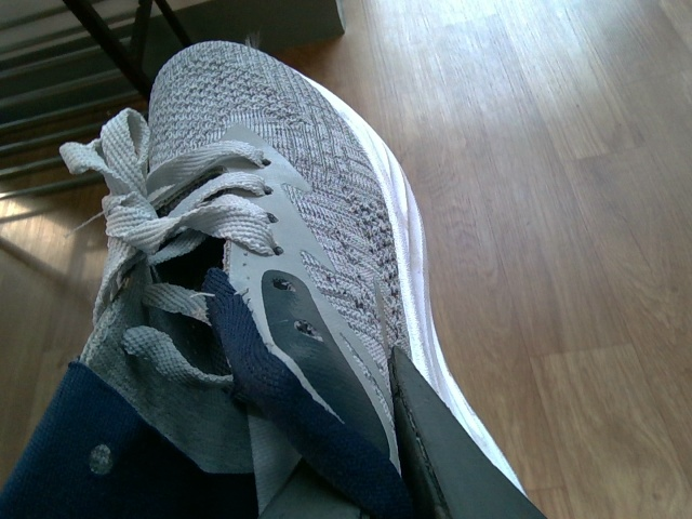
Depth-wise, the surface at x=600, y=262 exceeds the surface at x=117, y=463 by 18.2in.
